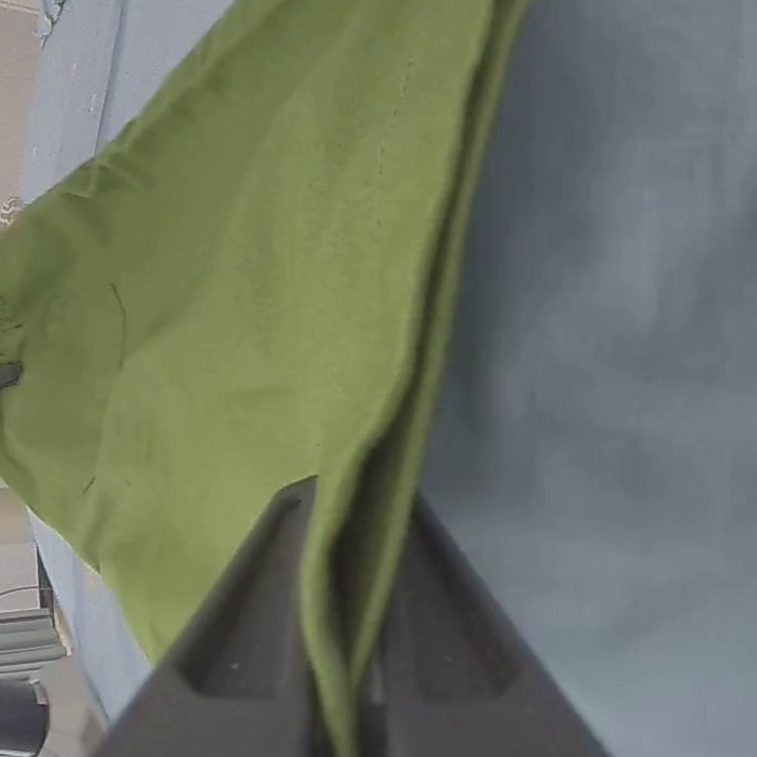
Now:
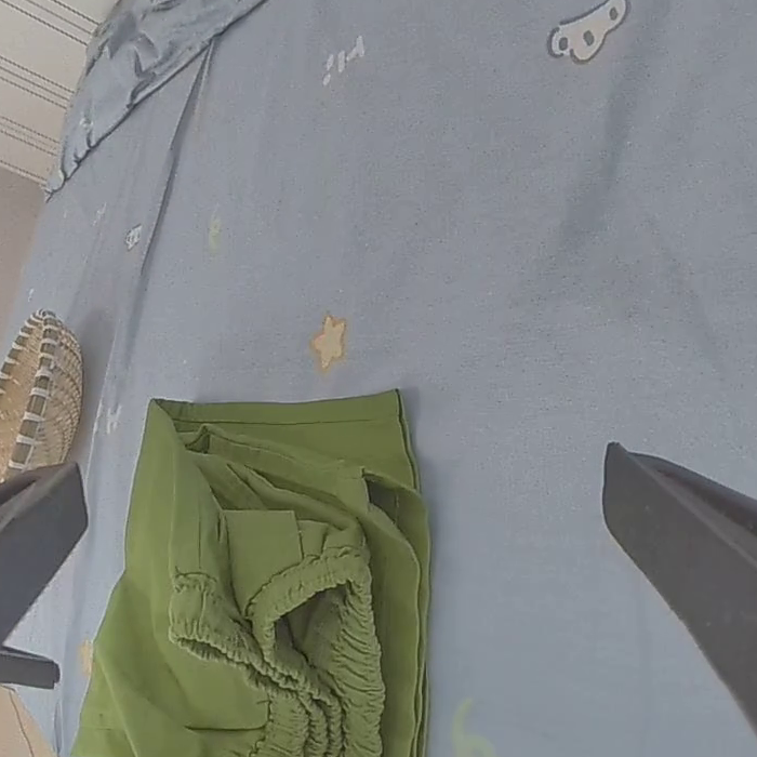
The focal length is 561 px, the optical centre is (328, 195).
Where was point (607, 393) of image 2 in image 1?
[648, 604]
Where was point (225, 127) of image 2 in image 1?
out of view
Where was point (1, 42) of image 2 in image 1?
out of view
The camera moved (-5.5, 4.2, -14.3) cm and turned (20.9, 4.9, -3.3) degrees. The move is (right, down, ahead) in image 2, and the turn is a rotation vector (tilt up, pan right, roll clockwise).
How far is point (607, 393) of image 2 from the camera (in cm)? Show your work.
In image 1: (648, 604)
Lens distortion: too large to triangulate
Estimated depth ≈ 20.4 cm
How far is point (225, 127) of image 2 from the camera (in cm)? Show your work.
In image 1: out of view, so can't triangulate
Estimated depth ≈ 61.1 cm
